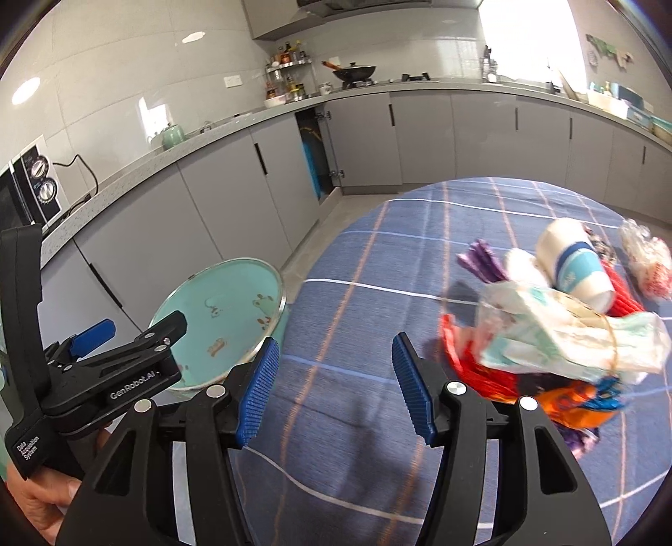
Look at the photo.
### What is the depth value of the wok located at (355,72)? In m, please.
I'd say 1.388 meters.

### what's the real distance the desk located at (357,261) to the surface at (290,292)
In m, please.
Around 0.941 meters, point to point.

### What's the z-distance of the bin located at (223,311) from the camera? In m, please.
0.421 meters or so.

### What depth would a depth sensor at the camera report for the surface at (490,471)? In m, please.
0.102 meters.

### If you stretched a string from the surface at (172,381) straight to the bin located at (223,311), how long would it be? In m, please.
~0.326 meters

